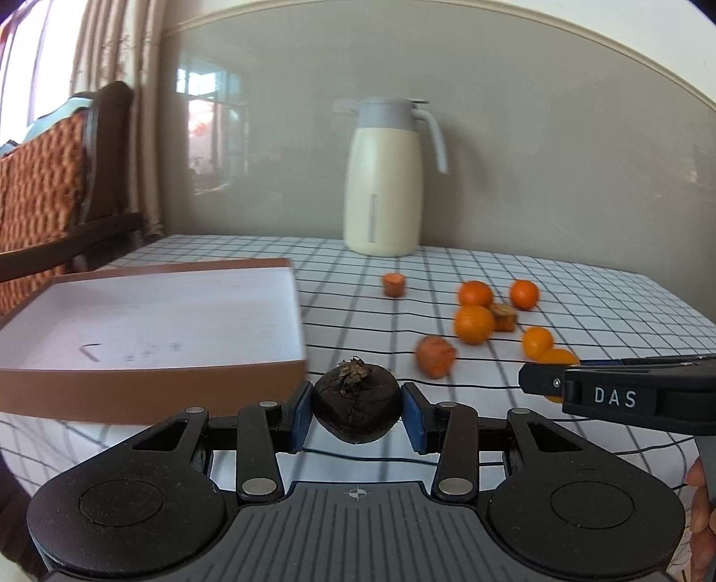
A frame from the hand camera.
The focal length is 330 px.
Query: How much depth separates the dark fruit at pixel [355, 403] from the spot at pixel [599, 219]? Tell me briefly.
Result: About 18.1 inches.
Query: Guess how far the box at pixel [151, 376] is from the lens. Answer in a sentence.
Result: Its depth is about 6.6 inches.
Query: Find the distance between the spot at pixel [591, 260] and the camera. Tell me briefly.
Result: Around 24.6 inches.
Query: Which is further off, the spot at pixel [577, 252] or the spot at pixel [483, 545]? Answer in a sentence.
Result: The spot at pixel [577, 252] is the farther one.
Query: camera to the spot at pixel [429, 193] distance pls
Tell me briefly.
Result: Maybe 24.8 inches.
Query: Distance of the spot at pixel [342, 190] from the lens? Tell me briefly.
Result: 25.6 inches.
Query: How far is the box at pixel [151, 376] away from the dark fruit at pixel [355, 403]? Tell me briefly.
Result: approx 5.0 inches
